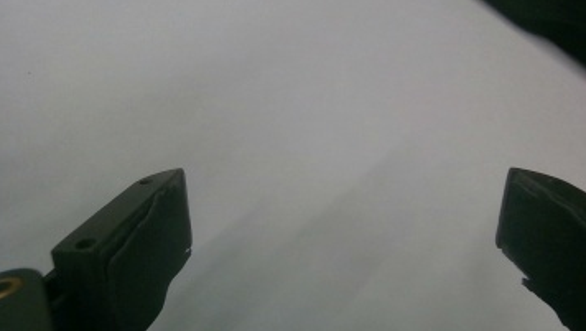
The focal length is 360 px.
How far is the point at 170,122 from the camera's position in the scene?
147mm

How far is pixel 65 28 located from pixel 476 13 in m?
0.216

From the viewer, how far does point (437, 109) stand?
16.5cm

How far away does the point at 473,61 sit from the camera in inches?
7.21

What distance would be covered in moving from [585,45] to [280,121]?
7.42 inches

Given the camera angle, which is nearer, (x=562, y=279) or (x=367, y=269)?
(x=562, y=279)

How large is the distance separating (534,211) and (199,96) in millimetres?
128

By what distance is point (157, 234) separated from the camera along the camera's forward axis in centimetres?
7.8

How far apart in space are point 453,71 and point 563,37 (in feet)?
0.280

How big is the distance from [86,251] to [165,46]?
0.129 metres

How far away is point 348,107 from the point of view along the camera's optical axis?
0.160 meters

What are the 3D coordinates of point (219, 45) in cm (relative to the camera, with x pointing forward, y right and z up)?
(17.0, -3.5, 5.7)

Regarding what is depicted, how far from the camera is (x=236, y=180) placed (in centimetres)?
13.8

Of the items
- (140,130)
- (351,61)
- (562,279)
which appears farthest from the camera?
(351,61)

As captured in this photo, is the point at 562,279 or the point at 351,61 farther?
the point at 351,61

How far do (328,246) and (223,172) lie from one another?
0.160 feet

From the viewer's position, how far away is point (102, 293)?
6.1cm

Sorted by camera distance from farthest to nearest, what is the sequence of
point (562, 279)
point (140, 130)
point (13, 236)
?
1. point (140, 130)
2. point (13, 236)
3. point (562, 279)

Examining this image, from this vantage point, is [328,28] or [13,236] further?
[328,28]

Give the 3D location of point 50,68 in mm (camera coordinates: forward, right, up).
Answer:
(154, -103, 41)

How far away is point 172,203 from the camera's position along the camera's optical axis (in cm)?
8.4

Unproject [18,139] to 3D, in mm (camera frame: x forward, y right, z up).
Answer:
(137, -103, 10)

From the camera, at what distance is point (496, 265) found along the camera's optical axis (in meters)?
0.131
